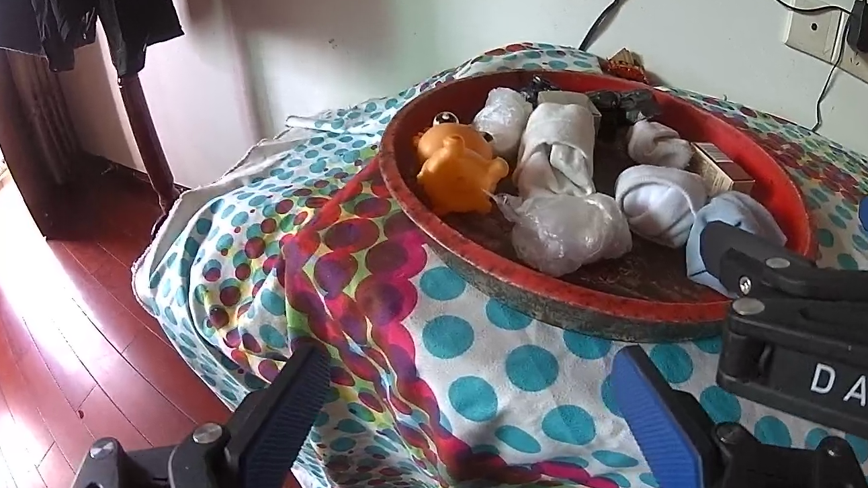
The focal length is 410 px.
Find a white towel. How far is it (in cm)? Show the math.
Position in the image: (560, 133)
Opposite edges: (520, 150), (592, 151)
Size in the image = √((592 − 520)² + (151 − 150)²) = 72 px
Real size ≈ 4.7 cm
Distance from the camera = focal length × real size / size in the image = 410 × 4.7 / 72 = 26.8 cm
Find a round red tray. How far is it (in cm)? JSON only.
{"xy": [638, 306], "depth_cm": 16.0}
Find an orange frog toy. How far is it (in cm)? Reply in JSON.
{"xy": [459, 176], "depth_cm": 24.0}
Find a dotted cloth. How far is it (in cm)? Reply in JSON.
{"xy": [470, 436], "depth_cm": 19.0}
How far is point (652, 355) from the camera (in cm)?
18.6
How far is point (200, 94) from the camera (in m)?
0.895
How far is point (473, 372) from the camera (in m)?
0.183
